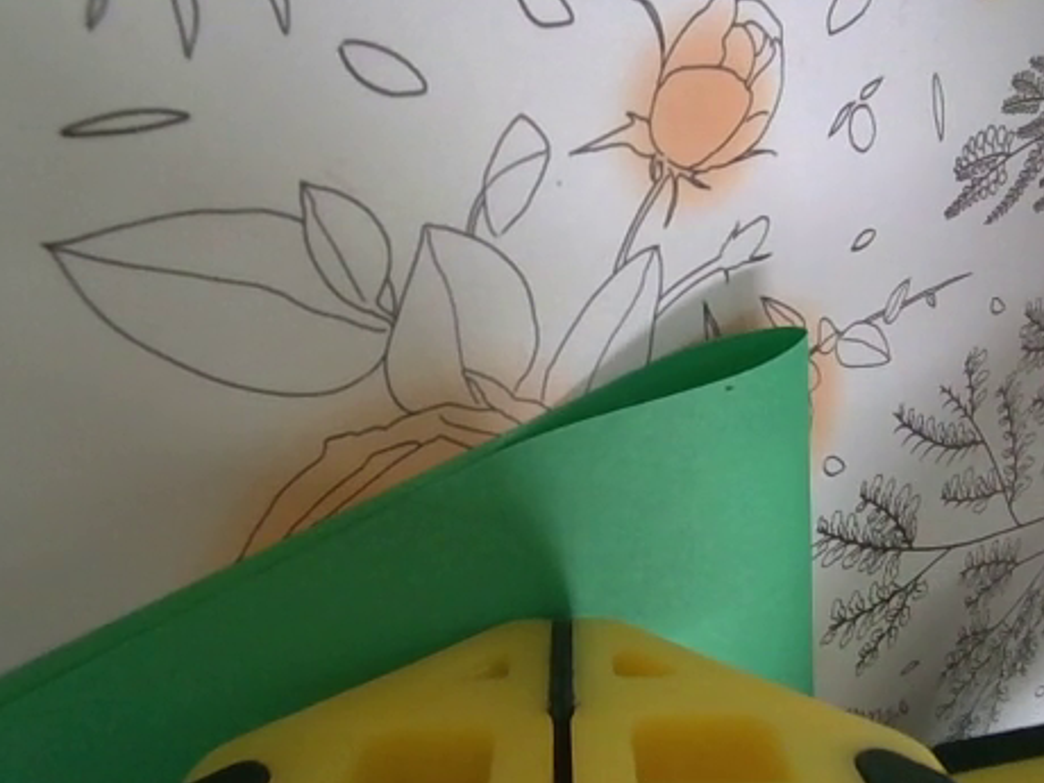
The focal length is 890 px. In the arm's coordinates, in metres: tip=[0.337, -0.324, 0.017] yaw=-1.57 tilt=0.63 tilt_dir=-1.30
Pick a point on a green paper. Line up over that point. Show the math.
Green paper: at (643, 504)
Going straight down, the gripper lands at: (552, 651)
Gap right in the image ≈ 0.010 m
Gap up in the image ≈ 0.016 m
Image right, in the arm's axes = (cos(yaw), sin(yaw)) = (cos(-1.57), sin(-1.57)) = (0.001, -1.000)
Image up, in the arm's axes = (-sin(yaw), cos(yaw)) = (1.000, 0.001)
Move = gap right × image right + gap up × image up = 0.010 × (0.001, -1.000) + 0.016 × (1.000, 0.001) = (0.016, -0.010) m
New position = tip + move = (0.337, -0.324) + (0.016, -0.010) = (0.353, -0.334) m
Distance to move = √(0.016² + (-0.010)²) = 0.019 m
Lined up before moving (within 0.02 m)? 0.019 < 0.02, so yes
